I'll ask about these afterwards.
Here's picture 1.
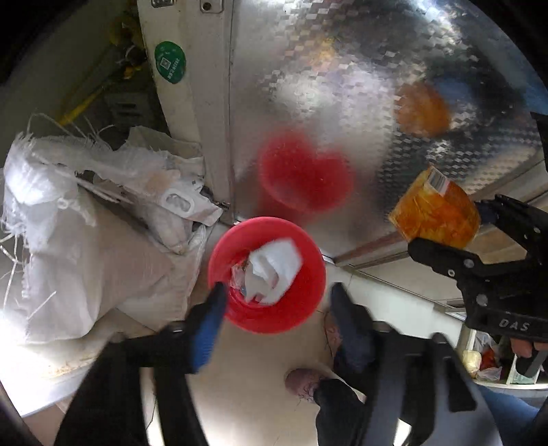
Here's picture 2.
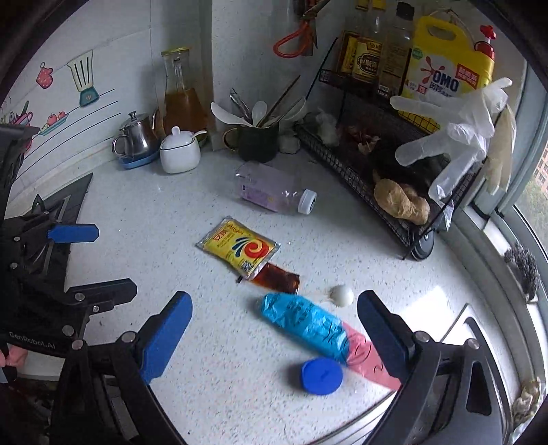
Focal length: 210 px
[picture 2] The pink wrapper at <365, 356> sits 17.5 centimeters from the camera.
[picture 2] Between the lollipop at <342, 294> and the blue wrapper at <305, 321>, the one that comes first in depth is the blue wrapper.
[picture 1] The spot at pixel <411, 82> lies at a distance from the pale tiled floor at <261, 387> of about 72.4 centimeters.
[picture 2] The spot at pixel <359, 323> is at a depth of 22.4 centimeters.
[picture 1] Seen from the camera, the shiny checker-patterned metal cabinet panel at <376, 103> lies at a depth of 13.7 centimeters.
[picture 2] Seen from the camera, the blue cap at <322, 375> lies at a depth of 16.9 centimeters.
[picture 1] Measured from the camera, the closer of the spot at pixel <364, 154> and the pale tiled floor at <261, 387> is the spot at pixel <364, 154>.
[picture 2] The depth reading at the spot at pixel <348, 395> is 16.6 centimeters.
